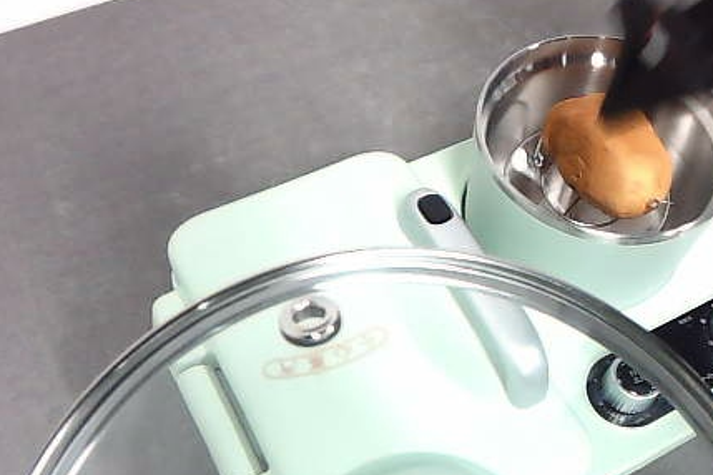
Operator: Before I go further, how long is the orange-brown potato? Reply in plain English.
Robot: I'd guess 8.7 cm.
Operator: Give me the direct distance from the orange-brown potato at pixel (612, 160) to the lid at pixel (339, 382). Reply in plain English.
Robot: Straight line: 20.5 cm.
